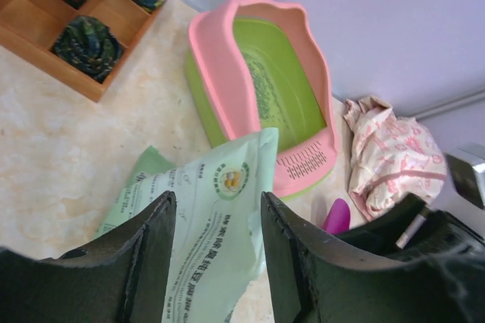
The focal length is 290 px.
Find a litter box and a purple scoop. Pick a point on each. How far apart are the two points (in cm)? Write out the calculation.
Litter box: pixel (258, 70), depth ≈ 68.1 cm
Purple scoop: pixel (337, 221), depth ≈ 64.1 cm
Offset in the image plane ≈ 38.7 cm
Depth offset = 68.1 - 64.1 = 4.0 cm
Total distance = √(offset in the image plane² + depth offset²) = √(38.7² + 4.0²) = 38.9 cm
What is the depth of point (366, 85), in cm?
81.9
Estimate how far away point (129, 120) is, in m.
0.482
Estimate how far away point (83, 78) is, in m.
0.411
